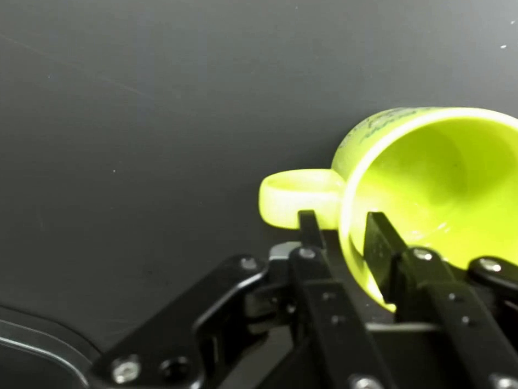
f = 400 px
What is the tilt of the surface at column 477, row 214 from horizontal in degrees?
78

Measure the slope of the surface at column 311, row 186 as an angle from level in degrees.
80

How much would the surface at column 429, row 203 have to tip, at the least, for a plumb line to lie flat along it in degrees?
74

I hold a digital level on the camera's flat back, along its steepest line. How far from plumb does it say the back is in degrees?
75

